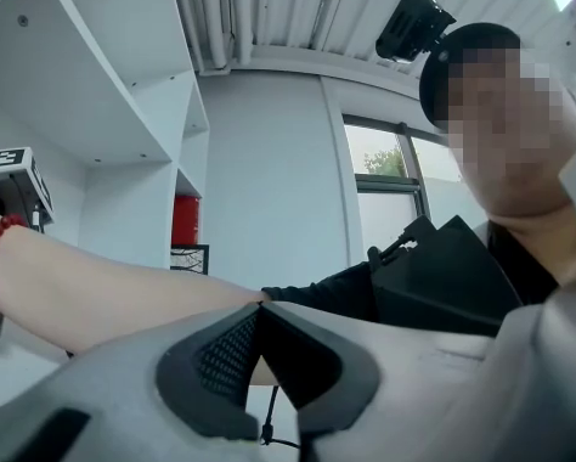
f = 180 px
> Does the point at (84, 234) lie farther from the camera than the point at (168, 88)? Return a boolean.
false
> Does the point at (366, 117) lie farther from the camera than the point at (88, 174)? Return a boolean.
true
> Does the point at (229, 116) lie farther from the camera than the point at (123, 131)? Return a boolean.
true
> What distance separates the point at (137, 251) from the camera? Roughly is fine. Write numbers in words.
three hundred six millimetres
